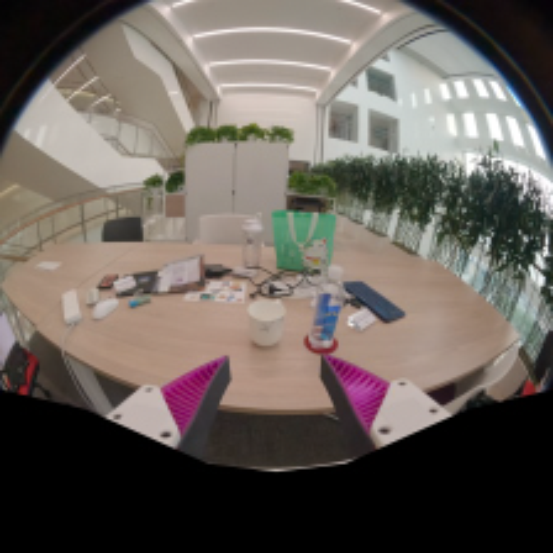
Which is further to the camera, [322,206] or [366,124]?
[366,124]

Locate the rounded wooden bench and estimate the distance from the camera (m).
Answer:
(149,339), 0.477 m

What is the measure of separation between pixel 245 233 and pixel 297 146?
23.474 ft

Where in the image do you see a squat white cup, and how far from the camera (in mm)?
[267,319], 473 mm

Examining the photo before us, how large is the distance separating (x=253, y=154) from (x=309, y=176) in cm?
91.1

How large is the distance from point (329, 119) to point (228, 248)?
735.7 cm

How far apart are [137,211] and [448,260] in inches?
229.50

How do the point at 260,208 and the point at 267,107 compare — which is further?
the point at 267,107

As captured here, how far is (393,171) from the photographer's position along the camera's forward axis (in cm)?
279.1

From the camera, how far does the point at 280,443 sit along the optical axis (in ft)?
2.952

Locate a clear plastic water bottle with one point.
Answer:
(327,309)

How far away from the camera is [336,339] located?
1.803 ft

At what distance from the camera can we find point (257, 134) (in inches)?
108.91

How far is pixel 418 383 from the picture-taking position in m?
0.385

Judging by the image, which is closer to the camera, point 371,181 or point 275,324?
point 275,324

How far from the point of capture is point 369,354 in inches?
19.47

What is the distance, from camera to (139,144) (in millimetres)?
3754

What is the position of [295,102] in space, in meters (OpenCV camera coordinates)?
(0.616, -6.159, 5.814)

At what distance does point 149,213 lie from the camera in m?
3.075

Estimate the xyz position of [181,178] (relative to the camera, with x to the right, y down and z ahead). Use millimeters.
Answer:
(-1564, -1559, 3007)
